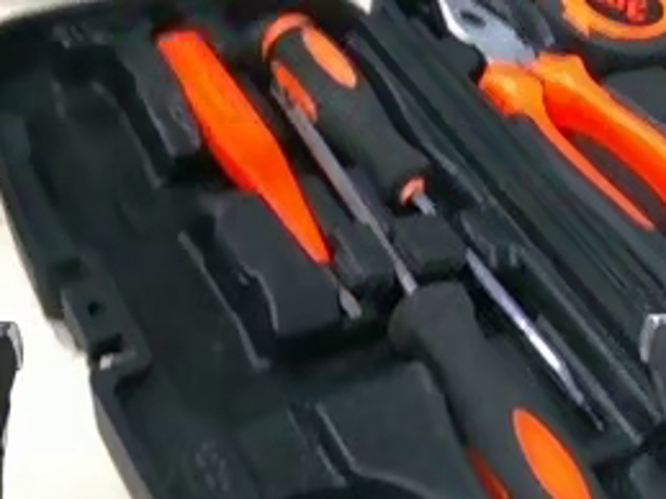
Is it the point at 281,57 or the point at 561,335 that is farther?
the point at 281,57

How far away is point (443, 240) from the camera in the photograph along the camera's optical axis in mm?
293

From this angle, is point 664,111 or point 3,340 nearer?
point 3,340

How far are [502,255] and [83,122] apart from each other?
131 millimetres

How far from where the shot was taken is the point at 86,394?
0.824 ft

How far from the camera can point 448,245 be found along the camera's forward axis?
0.292m

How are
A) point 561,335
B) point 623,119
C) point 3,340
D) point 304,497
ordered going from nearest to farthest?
point 3,340
point 304,497
point 561,335
point 623,119

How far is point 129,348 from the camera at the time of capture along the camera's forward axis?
0.242 metres

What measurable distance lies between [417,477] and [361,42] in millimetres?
172

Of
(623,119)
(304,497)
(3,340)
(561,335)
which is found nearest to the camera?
(3,340)

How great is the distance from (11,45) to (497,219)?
0.156 meters

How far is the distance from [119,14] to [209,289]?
0.109 m

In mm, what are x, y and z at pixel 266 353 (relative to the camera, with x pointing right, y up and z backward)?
(-17, -27, -261)

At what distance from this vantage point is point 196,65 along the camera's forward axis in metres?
0.325

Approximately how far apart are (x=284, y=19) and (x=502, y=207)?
0.106 meters

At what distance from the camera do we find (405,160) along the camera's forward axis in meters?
0.314

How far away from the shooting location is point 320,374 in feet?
0.865

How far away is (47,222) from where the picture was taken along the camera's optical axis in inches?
10.49

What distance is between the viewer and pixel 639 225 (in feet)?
0.992

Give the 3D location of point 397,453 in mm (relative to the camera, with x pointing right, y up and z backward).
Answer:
(15, -48, -238)

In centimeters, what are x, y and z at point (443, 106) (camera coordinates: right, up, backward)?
(3.5, 4.5, -32.9)

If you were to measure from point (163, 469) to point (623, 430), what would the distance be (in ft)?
0.392

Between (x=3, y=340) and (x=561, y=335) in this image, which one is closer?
(x=3, y=340)
